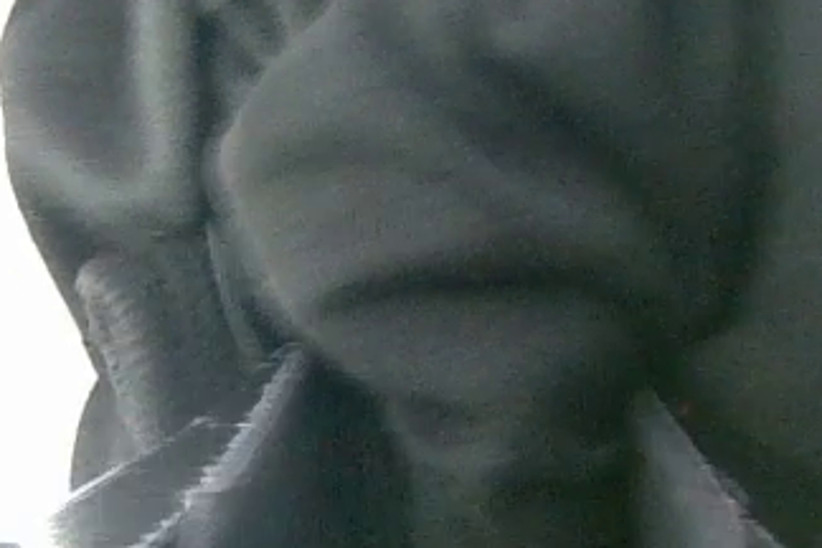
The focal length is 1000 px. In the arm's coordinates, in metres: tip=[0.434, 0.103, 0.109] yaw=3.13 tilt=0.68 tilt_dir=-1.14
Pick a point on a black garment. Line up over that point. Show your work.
Black garment: pixel (754, 6)
Where the gripper would land: (462, 368)
Error right in the picture ≈ 0.039 m
Error up in the picture ≈ 0.053 m
Picture right, in the arm's axes = (cos(yaw), sin(yaw)) = (cos(3.13), sin(3.13)) = (-1.000, 0.012)
Picture up, in the arm's axes = (-sin(yaw), cos(yaw)) = (-0.012, -1.000)
Move = error right × picture right + error up × picture up = 0.039 × (-1.000, 0.012) + 0.053 × (-0.012, -1.000) = (-0.040, -0.053) m
Target = tip + move = (0.434, 0.103) + (-0.040, -0.053) = (0.394, 0.050) m
Distance to move = √((-0.040)² + (-0.053)²) = 0.066 m
Lined up already (within 0.02 m)? 0.066 ≥ 0.02, so no
